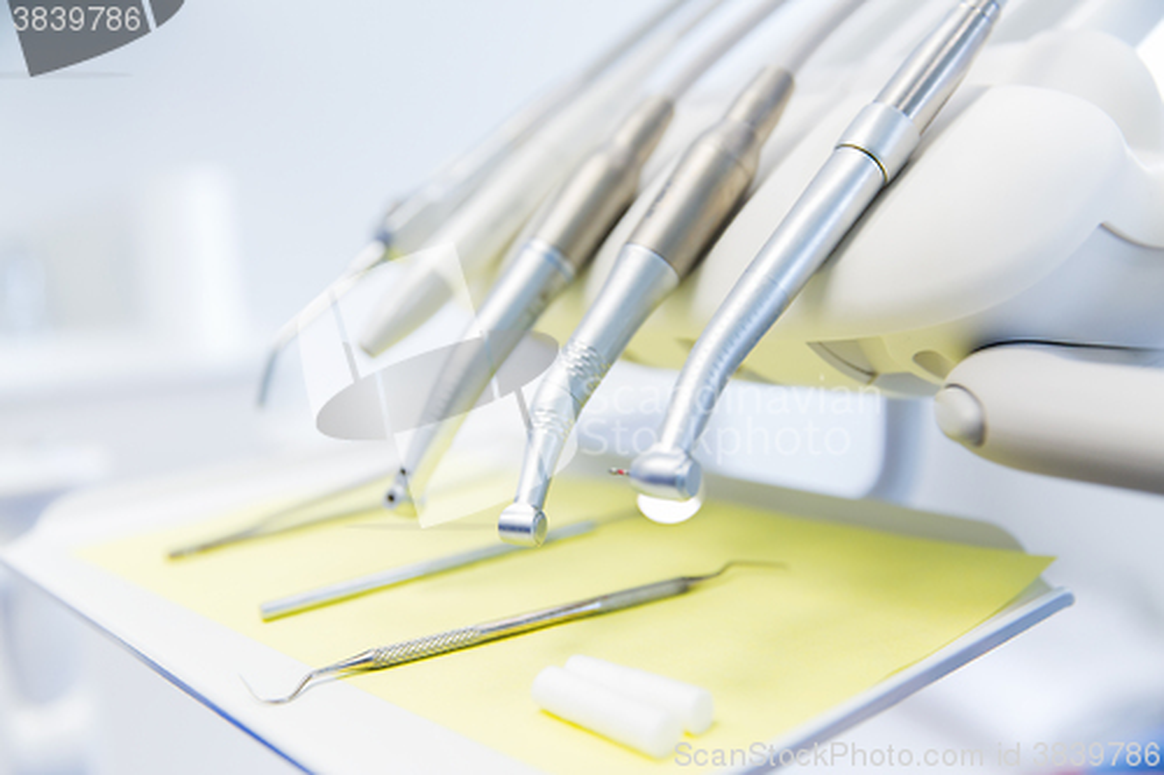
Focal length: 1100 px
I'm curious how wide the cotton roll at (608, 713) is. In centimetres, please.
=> 0.9 centimetres
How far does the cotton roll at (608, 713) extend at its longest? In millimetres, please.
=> 33 millimetres
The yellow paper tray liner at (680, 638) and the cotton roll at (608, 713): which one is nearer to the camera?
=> the cotton roll
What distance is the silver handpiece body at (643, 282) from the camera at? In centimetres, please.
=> 29.1 centimetres
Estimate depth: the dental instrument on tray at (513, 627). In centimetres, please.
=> 28.3 centimetres
